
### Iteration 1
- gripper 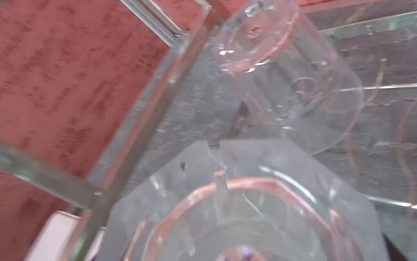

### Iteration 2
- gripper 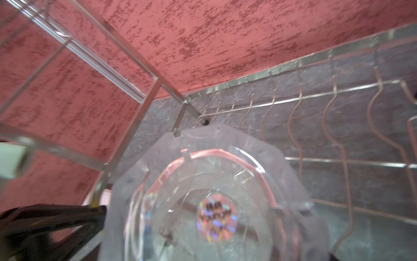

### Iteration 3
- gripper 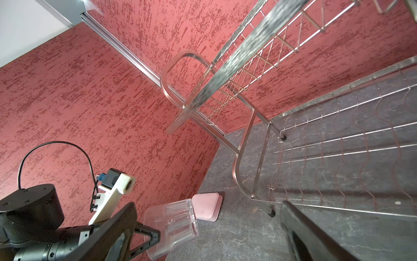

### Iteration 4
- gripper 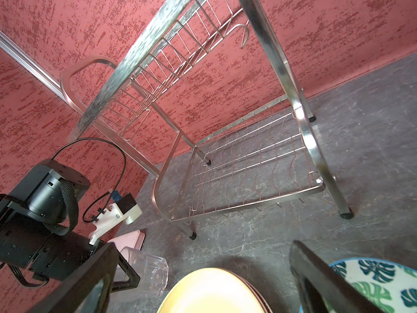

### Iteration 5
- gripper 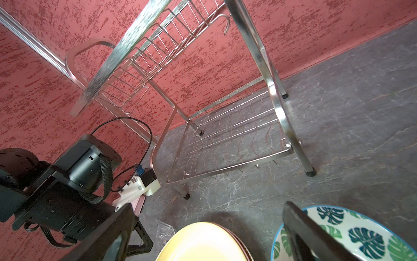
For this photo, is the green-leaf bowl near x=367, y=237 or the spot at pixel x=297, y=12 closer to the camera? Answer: The green-leaf bowl near x=367, y=237
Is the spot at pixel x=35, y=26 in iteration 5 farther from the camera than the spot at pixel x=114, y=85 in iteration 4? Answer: Yes
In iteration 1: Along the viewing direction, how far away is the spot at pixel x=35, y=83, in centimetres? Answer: 62.1 centimeters
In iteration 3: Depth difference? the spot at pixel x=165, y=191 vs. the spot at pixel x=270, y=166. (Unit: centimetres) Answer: 27.5 centimeters
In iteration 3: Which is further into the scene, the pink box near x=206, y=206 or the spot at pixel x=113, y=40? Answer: The spot at pixel x=113, y=40
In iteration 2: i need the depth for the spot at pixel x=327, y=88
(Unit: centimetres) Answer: 22.5 centimeters
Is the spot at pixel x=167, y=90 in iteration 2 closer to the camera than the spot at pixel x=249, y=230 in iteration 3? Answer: Yes
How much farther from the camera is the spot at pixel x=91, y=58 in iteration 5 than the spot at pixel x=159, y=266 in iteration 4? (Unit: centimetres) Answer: 26.7 centimeters
